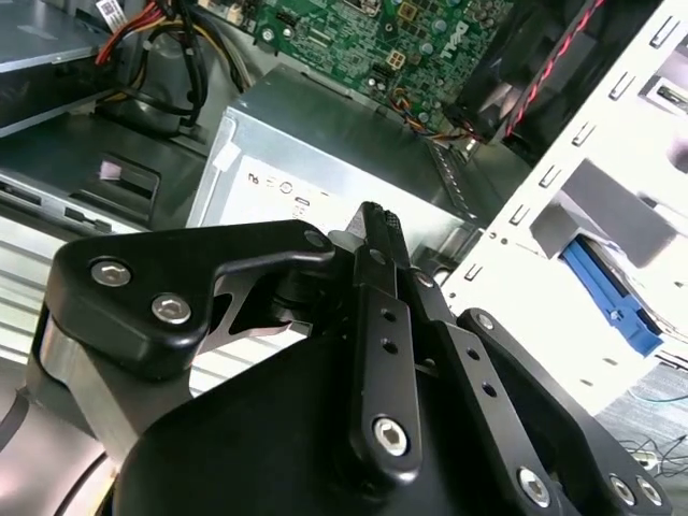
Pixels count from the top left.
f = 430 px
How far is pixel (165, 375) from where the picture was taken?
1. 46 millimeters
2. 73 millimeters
2
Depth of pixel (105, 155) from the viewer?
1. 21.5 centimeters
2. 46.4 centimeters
1
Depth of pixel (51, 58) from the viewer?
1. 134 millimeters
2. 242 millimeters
2
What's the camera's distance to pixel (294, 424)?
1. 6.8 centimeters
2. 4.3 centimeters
1
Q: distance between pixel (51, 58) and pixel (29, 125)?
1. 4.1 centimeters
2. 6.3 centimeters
1
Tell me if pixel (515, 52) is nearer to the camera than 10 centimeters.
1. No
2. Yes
1
